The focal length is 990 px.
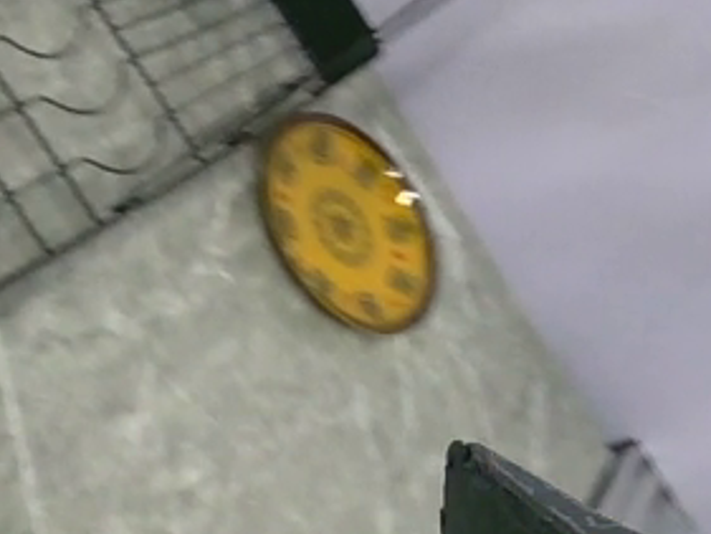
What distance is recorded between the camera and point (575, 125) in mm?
739

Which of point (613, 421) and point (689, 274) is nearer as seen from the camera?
point (689, 274)

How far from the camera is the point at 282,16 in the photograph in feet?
2.117

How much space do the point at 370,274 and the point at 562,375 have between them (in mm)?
212

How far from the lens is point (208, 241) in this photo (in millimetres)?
550

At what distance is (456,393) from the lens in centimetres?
66.6

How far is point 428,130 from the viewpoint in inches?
30.76

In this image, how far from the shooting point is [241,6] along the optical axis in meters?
0.632

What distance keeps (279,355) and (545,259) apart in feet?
0.980

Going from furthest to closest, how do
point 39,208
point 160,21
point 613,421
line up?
point 613,421
point 160,21
point 39,208

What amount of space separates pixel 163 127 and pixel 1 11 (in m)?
0.103

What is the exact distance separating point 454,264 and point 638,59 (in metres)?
0.180

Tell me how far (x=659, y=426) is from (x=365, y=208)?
30.9 centimetres

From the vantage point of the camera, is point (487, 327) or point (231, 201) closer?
point (231, 201)

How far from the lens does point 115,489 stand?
0.439 metres

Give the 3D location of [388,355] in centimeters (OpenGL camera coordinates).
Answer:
(1.9, -5.6, -62.9)

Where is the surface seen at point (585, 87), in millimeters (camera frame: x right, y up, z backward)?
(155, 122, -726)

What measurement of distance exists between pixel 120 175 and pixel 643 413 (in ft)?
1.590

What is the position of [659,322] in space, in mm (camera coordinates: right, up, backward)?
(218, -42, -766)

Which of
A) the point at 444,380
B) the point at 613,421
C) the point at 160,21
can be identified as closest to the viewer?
the point at 160,21

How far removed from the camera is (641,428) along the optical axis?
0.807m

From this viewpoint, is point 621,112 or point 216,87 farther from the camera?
point 621,112

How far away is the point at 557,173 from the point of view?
2.479 ft
